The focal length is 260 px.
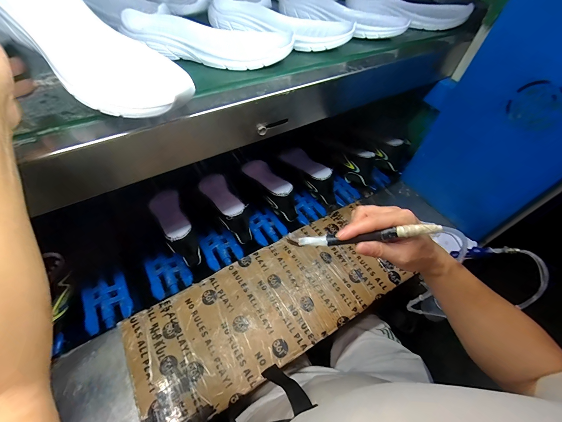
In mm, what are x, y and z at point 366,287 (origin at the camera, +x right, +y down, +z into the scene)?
(204, 183, 609)

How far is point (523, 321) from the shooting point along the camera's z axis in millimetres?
327

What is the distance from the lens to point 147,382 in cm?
47.2

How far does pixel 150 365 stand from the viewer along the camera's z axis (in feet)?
1.60

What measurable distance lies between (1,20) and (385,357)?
0.89m

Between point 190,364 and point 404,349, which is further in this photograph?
point 404,349

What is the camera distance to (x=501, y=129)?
1.823ft

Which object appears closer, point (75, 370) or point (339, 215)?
point (75, 370)

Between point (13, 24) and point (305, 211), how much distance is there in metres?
0.65

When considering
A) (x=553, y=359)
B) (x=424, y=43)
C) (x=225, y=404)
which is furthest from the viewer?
(x=424, y=43)

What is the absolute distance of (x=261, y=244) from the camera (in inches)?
27.35

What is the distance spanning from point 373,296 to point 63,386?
632 millimetres

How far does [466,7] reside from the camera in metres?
0.61

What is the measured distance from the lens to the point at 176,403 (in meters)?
0.46

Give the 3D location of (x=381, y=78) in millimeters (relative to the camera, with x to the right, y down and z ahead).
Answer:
(270, -355, 688)

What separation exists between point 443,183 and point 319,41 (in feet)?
1.80

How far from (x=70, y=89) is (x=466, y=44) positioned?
772mm

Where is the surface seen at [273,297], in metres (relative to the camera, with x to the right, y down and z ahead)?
(-0.017, 0.195, 0.575)

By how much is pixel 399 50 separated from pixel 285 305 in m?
0.61

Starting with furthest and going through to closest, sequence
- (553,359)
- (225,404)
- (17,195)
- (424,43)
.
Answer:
1. (424,43)
2. (225,404)
3. (553,359)
4. (17,195)

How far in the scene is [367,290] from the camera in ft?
1.99

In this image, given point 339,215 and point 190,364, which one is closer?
point 190,364

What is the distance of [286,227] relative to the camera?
0.75 m
